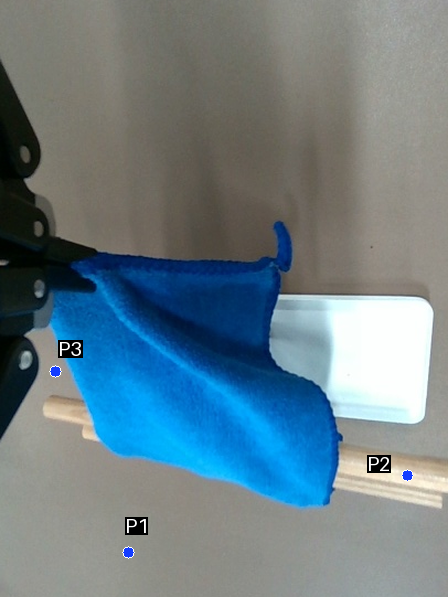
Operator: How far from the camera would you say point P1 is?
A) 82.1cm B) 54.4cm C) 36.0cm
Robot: B
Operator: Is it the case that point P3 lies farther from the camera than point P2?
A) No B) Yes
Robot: B
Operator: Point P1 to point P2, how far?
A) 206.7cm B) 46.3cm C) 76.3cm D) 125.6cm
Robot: B
